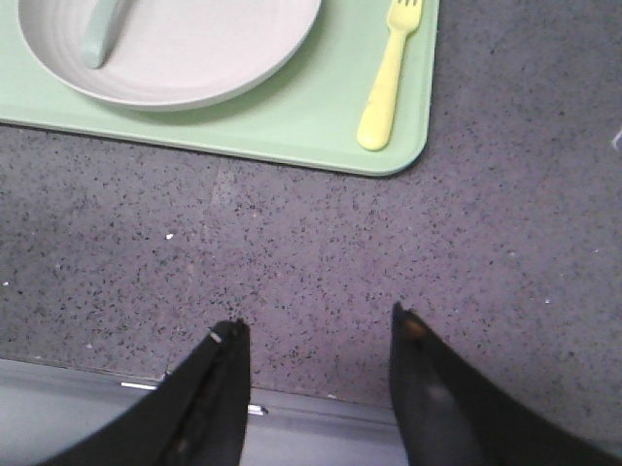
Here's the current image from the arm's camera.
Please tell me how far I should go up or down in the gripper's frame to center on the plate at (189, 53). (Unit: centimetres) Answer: up by 6.2 cm
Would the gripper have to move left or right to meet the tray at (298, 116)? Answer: left
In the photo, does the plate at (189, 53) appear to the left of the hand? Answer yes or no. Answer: yes
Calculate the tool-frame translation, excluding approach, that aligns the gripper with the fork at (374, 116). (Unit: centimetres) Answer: right by 4.2 cm, up by 2.3 cm
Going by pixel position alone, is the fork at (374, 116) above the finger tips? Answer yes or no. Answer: yes
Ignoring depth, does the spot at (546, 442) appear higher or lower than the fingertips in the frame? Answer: lower
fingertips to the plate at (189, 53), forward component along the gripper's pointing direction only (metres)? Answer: 0.291 m
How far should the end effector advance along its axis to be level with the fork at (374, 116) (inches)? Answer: 9.5 in
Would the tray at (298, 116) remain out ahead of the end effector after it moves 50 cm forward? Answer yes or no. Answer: no
